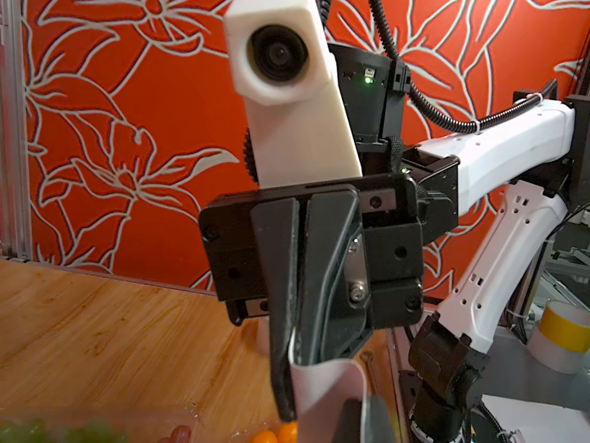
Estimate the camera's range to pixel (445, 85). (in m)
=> 0.628 m
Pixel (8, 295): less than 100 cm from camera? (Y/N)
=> Y
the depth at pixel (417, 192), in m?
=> 0.191 m
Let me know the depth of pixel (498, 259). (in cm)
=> 39.3 cm
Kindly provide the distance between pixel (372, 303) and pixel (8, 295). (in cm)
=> 68.5 cm
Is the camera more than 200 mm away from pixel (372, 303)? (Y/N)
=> N
